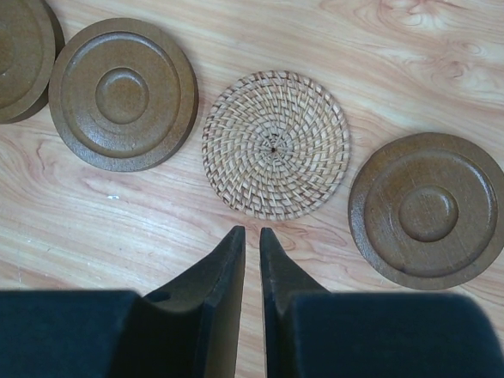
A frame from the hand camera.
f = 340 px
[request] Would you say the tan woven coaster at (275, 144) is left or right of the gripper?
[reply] My answer: right.
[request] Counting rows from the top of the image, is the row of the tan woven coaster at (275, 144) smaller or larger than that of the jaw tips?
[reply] The row number is smaller for the tan woven coaster at (275, 144).
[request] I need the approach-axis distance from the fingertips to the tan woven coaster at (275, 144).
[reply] 99 mm from the fingertips.
